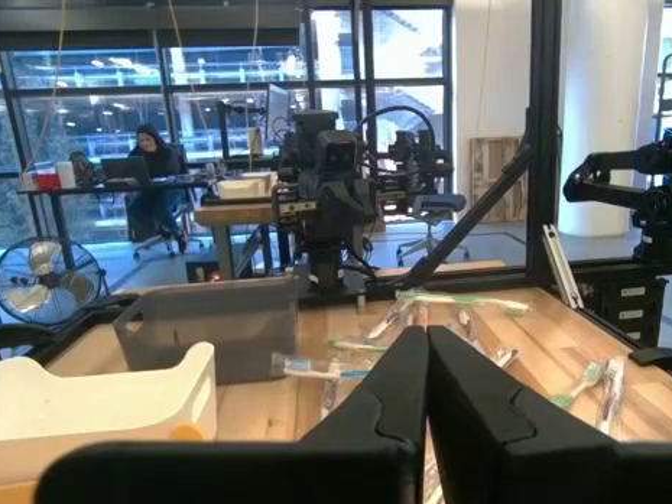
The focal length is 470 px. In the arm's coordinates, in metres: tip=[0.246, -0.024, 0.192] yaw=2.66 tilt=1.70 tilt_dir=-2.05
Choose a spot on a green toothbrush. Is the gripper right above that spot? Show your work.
Green toothbrush: pixel (593, 373)
Going straight down, the gripper lands: below the picture
Error right in the picture ≈ 0.195 m
Error up in the picture ≈ 0.357 m
Picture right, in the arm's axes = (cos(yaw), sin(yaw)) = (cos(2.66), sin(2.66)) = (-0.886, 0.463)
Picture up, in the arm's axes = (-sin(yaw), cos(yaw)) = (-0.463, -0.886)
Move = error right * picture right + error up * picture up = 0.195 * (-0.886, 0.463) + 0.357 * (-0.463, -0.886) = (-0.338, -0.226) m
Target = tip + move = (0.246, -0.024) + (-0.338, -0.226) = (-0.092, -0.250) m
Distance to move = sqrt((-0.338)^2 + (-0.226)^2) = 0.407 m
Lined up (within 0.02 m)? 0.407 >= 0.02, so no
